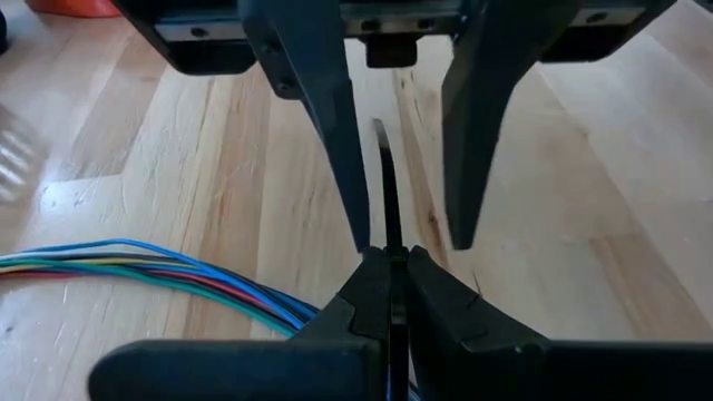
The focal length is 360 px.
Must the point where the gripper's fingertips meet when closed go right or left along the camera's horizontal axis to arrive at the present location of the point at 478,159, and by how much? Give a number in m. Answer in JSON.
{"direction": "right", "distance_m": 0.024}

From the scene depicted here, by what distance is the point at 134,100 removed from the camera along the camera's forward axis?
25.6 centimetres

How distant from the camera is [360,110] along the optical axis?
0.741ft

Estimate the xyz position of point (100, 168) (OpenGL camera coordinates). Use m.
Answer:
(-0.156, 0.021, -0.216)

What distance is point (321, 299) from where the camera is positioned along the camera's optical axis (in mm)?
154

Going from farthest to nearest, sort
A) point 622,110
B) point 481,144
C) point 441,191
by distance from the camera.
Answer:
point 622,110, point 441,191, point 481,144

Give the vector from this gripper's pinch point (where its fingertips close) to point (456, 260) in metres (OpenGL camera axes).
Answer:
(0.033, -0.006, -0.050)

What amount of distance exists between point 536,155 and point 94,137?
27.3 cm

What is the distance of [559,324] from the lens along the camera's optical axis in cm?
13.9

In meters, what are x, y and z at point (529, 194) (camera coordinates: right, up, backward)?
(0.084, 0.005, -0.177)

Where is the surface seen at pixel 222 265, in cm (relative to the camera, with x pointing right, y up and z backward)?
(-6.4, -2.9, -16.8)

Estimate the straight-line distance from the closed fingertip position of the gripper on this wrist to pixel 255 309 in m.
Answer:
0.074

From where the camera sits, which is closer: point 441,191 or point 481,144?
point 481,144

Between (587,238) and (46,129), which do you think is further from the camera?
(46,129)

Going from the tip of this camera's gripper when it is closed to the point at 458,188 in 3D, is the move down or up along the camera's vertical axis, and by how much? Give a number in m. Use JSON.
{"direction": "up", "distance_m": 0.023}

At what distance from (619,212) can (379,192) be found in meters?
0.113

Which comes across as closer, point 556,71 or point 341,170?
point 341,170

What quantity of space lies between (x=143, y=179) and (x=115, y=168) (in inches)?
0.96

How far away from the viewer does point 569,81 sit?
225 mm

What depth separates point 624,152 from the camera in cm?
18.7

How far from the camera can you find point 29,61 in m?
0.304

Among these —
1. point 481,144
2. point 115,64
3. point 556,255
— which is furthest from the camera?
point 115,64

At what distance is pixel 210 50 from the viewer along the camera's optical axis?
0.486 feet

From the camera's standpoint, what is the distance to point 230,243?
175mm

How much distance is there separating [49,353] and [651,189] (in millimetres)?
280

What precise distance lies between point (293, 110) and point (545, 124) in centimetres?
15.1

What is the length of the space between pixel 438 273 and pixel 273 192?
0.126 metres
